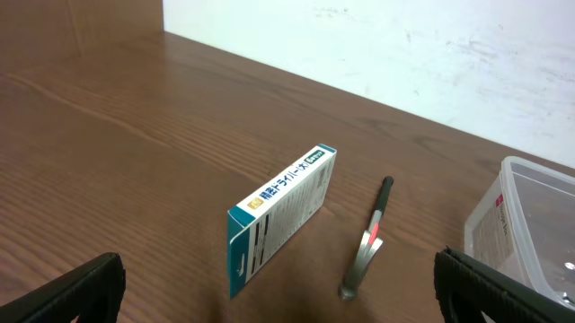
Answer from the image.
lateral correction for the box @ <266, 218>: Left
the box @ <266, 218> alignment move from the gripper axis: Left by 17 millimeters / down by 63 millimeters
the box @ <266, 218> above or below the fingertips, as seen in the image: Above
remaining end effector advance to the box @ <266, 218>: 109 millimeters
